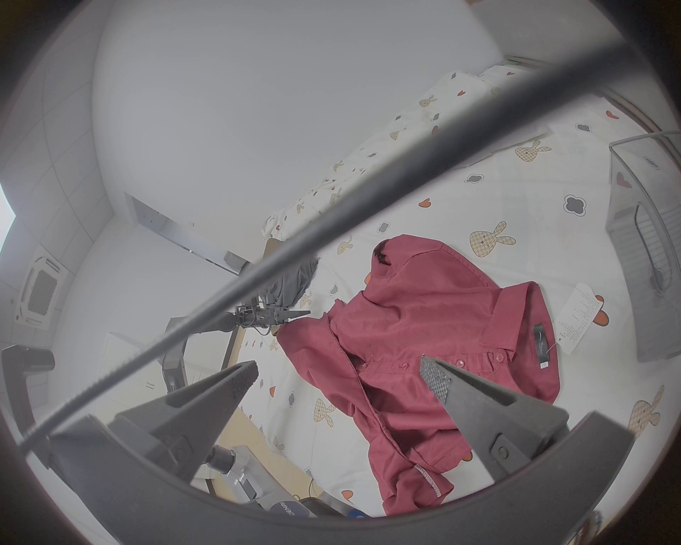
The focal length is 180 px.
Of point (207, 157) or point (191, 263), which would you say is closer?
point (207, 157)

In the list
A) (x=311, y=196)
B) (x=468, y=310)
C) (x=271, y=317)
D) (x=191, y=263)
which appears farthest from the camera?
(x=191, y=263)

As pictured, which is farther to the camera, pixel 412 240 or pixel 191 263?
pixel 191 263

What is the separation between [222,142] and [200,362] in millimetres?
2994

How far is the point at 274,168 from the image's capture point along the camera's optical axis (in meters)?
1.138

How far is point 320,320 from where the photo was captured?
0.481 meters

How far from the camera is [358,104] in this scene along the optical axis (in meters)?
0.738

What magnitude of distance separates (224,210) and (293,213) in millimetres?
940

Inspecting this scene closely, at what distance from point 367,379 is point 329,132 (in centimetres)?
115.9

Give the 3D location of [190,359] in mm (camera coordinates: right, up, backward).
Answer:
(-2319, -1345, -2189)

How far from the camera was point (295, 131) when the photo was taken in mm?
907

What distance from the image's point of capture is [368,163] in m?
0.737

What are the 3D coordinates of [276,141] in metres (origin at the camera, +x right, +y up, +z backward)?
(-0.398, 0.819, -0.966)

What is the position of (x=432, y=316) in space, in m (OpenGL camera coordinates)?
(0.148, -0.071, -0.274)

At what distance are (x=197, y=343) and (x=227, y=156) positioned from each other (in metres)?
2.740

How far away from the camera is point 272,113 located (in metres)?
0.813

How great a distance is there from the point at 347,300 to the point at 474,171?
47.5cm

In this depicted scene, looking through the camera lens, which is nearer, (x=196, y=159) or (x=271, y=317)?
(x=271, y=317)

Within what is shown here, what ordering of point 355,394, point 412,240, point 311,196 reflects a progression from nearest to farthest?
point 355,394 → point 412,240 → point 311,196

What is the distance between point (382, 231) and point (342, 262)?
0.558 ft

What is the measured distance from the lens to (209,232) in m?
1.935

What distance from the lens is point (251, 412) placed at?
2.074 ft

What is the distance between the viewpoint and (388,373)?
294 mm
